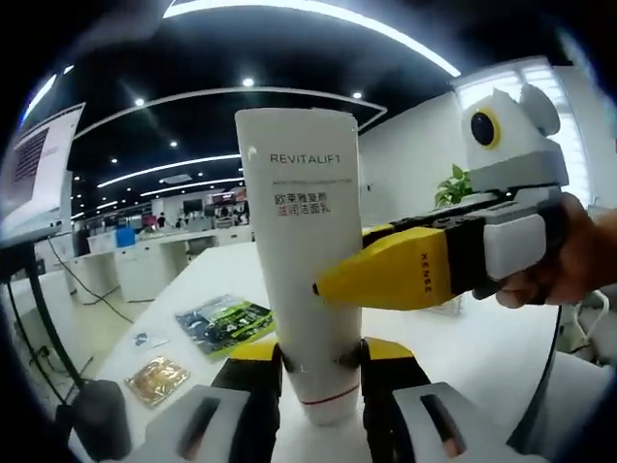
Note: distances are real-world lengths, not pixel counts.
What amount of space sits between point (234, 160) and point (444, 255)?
5.362 metres

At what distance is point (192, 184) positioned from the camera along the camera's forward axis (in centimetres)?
499.9

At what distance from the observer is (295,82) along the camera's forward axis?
2278 millimetres

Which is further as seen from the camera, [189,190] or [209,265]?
[189,190]

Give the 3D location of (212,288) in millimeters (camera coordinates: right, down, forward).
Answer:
(-199, 115, 382)

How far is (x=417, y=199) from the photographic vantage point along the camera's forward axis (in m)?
2.705

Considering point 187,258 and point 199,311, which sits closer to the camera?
point 199,311

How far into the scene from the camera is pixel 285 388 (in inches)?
5.05

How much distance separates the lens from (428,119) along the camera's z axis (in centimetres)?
230.6

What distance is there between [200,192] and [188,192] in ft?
1.191

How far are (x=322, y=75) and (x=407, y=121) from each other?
1530 mm

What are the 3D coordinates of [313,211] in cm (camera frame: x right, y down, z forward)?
(0.2, -0.7, 7.2)

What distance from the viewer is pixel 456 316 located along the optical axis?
189 mm

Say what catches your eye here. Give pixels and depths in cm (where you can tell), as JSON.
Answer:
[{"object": "gold sachet", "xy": [158, 380]}, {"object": "white table", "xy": [473, 339], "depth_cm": 13.9}, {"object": "green packet", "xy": [226, 323], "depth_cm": 23.6}, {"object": "white tube", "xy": [300, 242], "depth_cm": 7.3}]

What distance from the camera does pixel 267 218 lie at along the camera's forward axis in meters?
0.073

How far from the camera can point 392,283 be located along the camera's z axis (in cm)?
5.9

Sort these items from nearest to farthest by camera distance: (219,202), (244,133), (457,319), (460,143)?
1. (244,133)
2. (457,319)
3. (460,143)
4. (219,202)

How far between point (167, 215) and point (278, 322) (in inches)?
242.62
